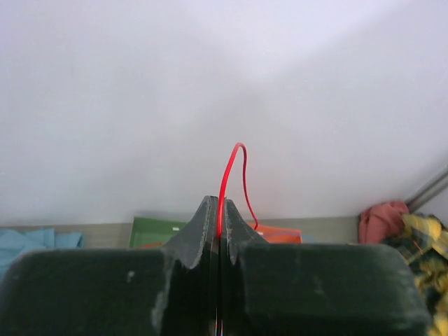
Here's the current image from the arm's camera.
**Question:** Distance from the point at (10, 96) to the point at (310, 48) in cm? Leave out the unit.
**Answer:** 40.6

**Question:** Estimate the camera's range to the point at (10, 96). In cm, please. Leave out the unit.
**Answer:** 35.8

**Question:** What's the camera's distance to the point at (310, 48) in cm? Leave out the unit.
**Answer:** 37.3

